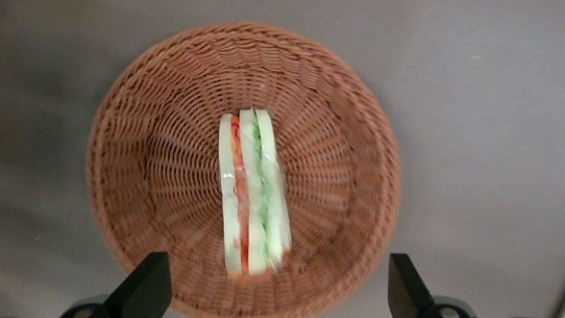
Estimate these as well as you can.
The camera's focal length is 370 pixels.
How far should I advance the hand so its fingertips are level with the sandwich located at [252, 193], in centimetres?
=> Still 13.9 cm.
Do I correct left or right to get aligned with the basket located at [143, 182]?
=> Pretty sure it's left.
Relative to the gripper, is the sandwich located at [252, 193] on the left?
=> yes
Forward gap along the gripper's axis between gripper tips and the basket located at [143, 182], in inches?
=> Roughly 8.8 in ahead of the tips.
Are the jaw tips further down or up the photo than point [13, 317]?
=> The jaw tips are further up in the photo.
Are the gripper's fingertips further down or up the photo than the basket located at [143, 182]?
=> In the photo, the gripper's fingertips appear further down.
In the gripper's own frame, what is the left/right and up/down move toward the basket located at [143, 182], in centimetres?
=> It's 16.0 cm to the left and 2.9 cm down.
